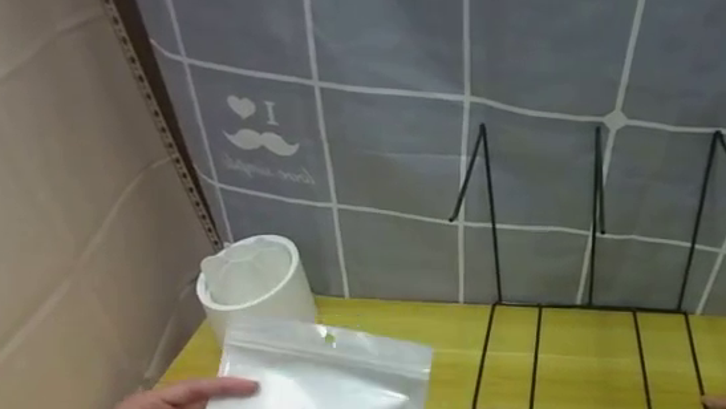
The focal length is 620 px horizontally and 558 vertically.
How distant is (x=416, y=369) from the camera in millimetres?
445

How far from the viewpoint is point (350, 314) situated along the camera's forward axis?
82.1cm

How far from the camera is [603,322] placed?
73.7 cm

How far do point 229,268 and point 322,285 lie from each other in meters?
0.16

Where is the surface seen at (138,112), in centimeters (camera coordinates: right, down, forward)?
(-27.8, -12.3, 92.1)

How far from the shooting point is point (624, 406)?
1.962ft

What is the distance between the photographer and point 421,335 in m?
0.76

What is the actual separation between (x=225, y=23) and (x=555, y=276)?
0.47 meters

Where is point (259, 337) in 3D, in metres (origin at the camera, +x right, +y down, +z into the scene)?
(-0.077, 0.110, 0.479)

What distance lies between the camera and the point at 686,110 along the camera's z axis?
56.8 centimetres

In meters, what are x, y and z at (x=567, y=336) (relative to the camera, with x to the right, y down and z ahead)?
(0.247, 0.177, 0.720)

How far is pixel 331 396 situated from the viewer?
1.493 ft

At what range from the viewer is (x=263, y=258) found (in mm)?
761

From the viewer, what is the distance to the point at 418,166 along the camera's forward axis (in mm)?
724
